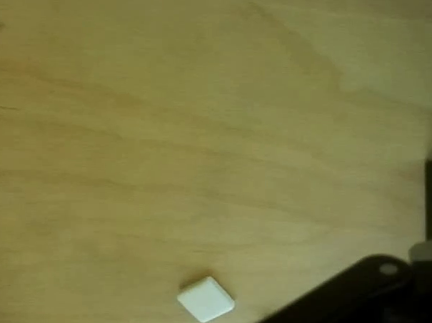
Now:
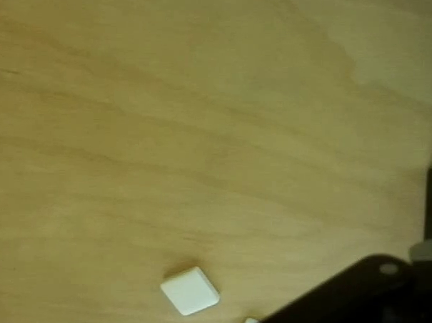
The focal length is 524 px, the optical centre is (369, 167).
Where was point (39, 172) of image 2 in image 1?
[48, 200]
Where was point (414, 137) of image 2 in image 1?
[408, 138]
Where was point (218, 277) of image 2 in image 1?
[231, 285]
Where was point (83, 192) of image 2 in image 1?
[92, 216]
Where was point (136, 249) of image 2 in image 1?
[150, 264]
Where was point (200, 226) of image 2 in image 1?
[208, 238]
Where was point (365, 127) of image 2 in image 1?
[359, 133]
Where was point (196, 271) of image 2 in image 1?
[209, 280]
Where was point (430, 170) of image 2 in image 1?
[428, 167]
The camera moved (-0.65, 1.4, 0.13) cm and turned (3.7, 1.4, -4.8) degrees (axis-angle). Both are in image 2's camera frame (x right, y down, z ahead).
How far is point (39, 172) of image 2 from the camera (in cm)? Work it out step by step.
Match in image 1: (48, 200)
Lens distortion: small
Without the rotation = (48, 200) rotated by (-3.7, -1.4, 4.8) degrees = (25, 207)
Disparity in y = 207 − 172 = 35 px
Pixels from centre = 207 − 167 = 40 px
Depth = (focal length × move down − pixels from centre × move ahead) ÷ disparity = (524 × 1.4 − 40 × 0.13) ÷ 35 = (733.6 − 5.2) ÷ 35 = 728.4 ÷ 35 = 20.8 cm
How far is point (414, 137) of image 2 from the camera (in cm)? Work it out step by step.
Match in image 1: (408, 138)
Lens distortion: small
Without the rotation = (408, 138) rotated by (-3.7, -1.4, 4.8) degrees = (396, 175)
Disparity in y = 175 − 137 = 38 px
Pixels from centre = 175 − 167 = 8 px
Depth = (focal length × move down − pixels from centre × move ahead) ÷ disparity = (524 × 1.4 − 8 × 0.13) ÷ 38 = (733.6 − 1.04) ÷ 38 = 732.56 ÷ 38 = 19.3 cm
